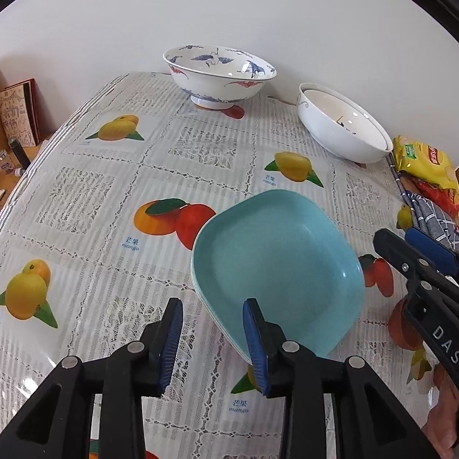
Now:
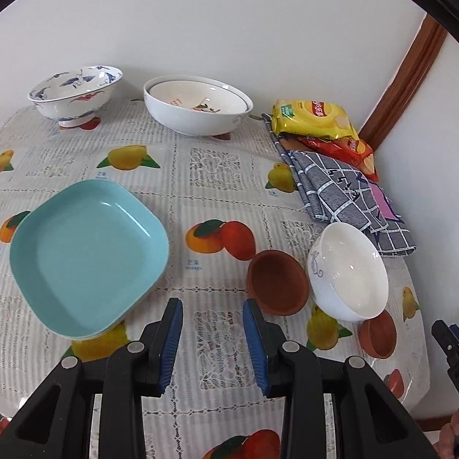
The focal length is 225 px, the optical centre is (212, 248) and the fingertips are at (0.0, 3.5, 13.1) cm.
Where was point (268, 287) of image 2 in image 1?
[410, 327]
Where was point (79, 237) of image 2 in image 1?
[269, 253]
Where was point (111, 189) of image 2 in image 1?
[308, 208]
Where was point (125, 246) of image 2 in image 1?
[317, 272]
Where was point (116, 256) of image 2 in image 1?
[308, 282]
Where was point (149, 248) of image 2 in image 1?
[342, 278]
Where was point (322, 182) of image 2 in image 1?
[438, 234]
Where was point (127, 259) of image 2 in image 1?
[318, 285]
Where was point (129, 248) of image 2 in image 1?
[320, 274]
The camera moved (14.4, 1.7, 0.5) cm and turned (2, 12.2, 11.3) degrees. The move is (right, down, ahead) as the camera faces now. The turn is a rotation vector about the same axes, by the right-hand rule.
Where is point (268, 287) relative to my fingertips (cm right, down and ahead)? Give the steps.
In image 1: (410, 327)
Lens distortion: too large to triangulate
Estimated depth ≈ 22.6 cm
Right of the camera ≈ 5.8 cm
Down from the camera ≈ 4.0 cm
From the fingertips = (right, down, depth) − fingertips = (5.8, 4.0, 22.6) − (0.0, 3.5, 13.1) = (5.8, 0.5, 9.5) cm
Between the fingers? no
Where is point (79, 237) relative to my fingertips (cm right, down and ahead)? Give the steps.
In image 1: (269, 253)
Lens distortion: too large to triangulate
Estimated depth ≈ 20.2 cm
Right of the camera ≈ -13.7 cm
Down from the camera ≈ -1.2 cm
From the fingertips = (right, down, depth) − fingertips = (-13.7, -1.2, 20.2) − (0.0, 3.5, 13.1) = (-13.7, -4.7, 7.1) cm
Between the fingers? no
